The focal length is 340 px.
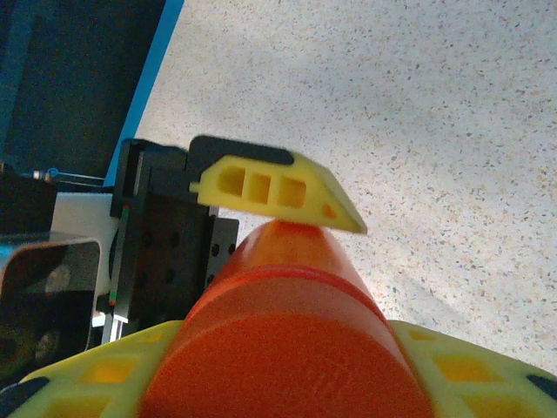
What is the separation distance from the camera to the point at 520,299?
0.243 m

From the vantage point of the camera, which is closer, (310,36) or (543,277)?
(543,277)

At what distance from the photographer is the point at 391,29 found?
322 mm

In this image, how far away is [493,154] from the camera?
0.261m

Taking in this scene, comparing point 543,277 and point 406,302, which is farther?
point 406,302

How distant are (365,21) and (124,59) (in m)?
0.468

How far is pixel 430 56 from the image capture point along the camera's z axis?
29.7 cm

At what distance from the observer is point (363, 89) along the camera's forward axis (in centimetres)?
33.6

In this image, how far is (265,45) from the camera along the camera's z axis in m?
0.427

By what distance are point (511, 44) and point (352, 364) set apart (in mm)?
306

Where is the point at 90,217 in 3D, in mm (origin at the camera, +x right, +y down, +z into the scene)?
(-73, 2, 131)

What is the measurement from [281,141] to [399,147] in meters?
0.141

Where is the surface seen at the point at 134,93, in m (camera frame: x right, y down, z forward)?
(-0.278, -0.227, 0.647)

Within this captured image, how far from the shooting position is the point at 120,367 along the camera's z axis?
7.0 cm

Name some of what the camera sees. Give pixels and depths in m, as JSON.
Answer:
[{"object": "round orange cap", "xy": [287, 357], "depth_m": 0.054}]

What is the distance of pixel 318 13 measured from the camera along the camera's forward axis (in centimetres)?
37.8

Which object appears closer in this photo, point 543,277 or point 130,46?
point 543,277

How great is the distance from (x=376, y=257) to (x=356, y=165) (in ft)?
0.300
